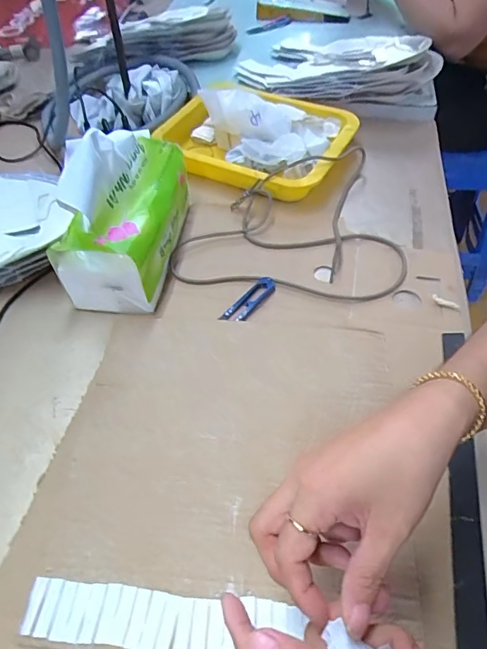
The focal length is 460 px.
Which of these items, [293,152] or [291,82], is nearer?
[293,152]

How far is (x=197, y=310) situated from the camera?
502 millimetres

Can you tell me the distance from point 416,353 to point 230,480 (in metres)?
0.219

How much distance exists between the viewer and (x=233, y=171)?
1.972ft

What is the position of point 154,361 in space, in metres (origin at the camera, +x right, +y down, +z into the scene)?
(-0.087, 0.036, 0.452)

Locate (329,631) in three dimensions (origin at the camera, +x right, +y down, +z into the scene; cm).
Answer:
(4.6, 16.5, 24.8)

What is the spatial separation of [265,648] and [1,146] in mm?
769

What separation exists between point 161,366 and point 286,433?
137 millimetres

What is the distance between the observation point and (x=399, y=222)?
578 millimetres

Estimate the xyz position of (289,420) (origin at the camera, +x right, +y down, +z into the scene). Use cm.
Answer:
(4.1, 8.6, 41.2)

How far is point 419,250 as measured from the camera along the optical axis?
0.546 meters

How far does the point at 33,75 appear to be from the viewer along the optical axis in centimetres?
86.4

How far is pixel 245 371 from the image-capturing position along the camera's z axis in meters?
0.444

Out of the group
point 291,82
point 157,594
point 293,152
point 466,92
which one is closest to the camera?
point 157,594

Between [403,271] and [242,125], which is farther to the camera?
[242,125]

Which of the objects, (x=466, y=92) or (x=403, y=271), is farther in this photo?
(x=466, y=92)

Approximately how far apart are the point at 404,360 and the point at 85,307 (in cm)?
33.9

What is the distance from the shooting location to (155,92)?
679 mm

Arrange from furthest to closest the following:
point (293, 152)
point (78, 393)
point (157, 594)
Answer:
point (293, 152), point (78, 393), point (157, 594)

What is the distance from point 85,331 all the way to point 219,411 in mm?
181

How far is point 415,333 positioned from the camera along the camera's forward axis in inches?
18.54

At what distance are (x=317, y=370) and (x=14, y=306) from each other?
13.41 inches

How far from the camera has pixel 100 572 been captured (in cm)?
34.4
